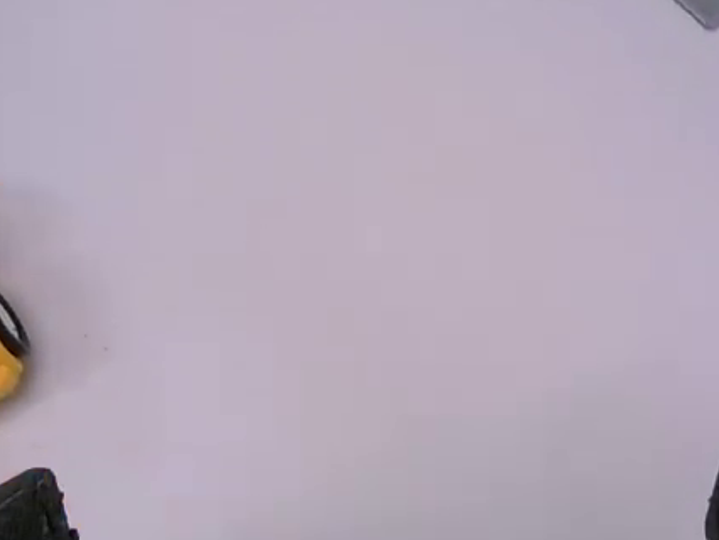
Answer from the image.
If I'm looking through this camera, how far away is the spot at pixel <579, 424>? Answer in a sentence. The depth is 23.6 centimeters.
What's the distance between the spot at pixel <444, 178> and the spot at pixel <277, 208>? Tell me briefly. Estimated: 7.1 centimeters.
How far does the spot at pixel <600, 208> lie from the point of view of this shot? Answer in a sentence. The camera is 27.5 centimeters from the spot at pixel <600, 208>.
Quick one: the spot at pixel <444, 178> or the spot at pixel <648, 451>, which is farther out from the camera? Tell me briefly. Probably the spot at pixel <444, 178>.
